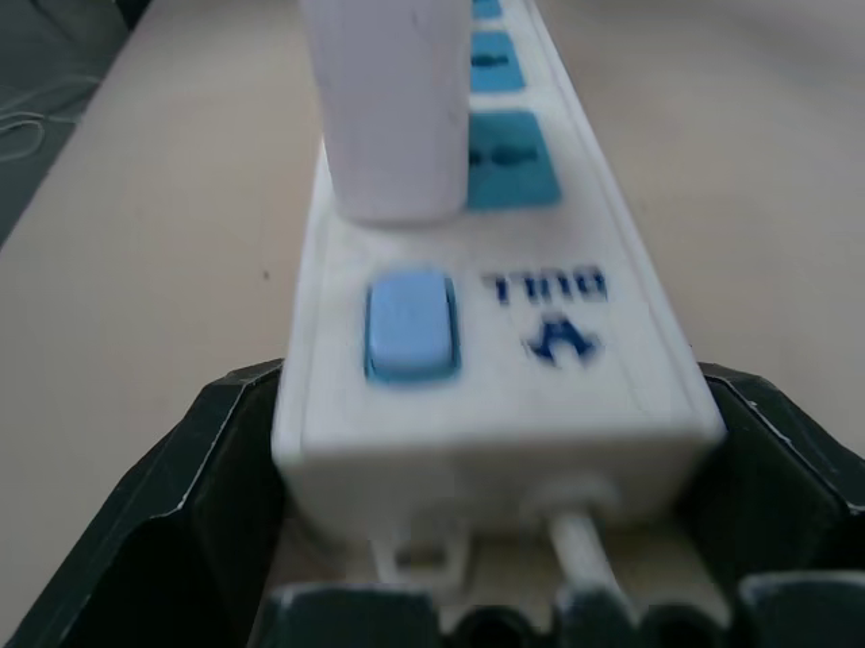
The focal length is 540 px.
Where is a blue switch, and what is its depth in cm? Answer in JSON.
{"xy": [411, 326], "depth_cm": 7.4}
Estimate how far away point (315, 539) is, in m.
0.081
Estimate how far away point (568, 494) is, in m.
0.073
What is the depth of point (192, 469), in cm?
6.1
